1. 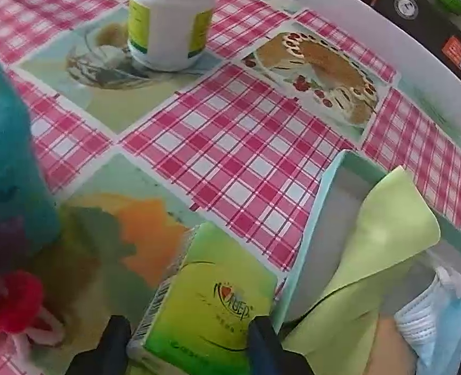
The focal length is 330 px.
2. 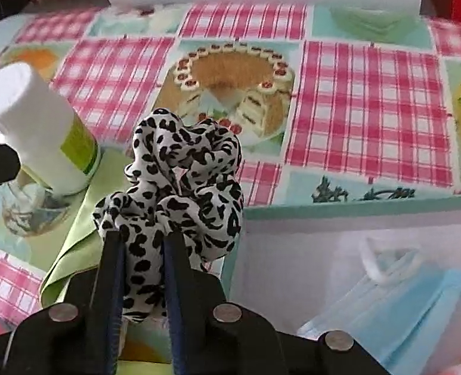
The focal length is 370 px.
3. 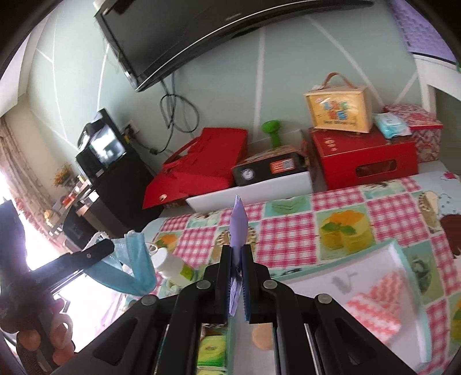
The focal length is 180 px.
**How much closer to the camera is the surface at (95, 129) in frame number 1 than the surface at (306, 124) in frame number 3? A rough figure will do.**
416 millimetres.

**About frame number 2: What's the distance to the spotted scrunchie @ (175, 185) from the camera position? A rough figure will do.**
About 144 millimetres.

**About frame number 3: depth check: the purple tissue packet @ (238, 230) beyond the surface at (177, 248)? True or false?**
False.

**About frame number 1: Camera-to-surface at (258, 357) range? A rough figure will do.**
About 98 millimetres.

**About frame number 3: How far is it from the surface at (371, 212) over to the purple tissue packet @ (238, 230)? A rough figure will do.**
About 315 millimetres.

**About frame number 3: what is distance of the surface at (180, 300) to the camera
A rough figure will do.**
About 65 millimetres.

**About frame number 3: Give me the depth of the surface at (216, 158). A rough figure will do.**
About 555 millimetres.

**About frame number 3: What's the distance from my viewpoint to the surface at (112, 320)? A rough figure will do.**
About 346 millimetres.

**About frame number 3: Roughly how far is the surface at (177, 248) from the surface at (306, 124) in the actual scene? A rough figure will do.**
About 634 millimetres.

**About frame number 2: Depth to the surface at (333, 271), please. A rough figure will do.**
About 205 millimetres.

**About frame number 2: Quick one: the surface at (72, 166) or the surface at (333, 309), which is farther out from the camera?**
The surface at (72, 166).

